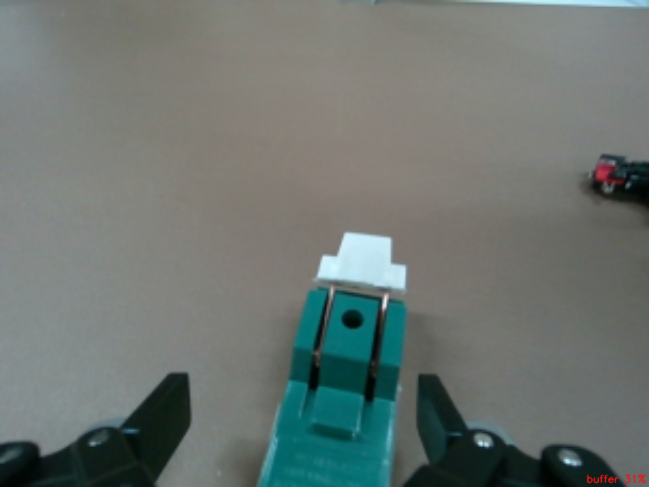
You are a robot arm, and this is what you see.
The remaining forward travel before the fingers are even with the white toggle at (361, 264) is 1 centimetre.
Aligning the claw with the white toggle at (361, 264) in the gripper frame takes 2 centimetres to the right and 5 centimetres up.
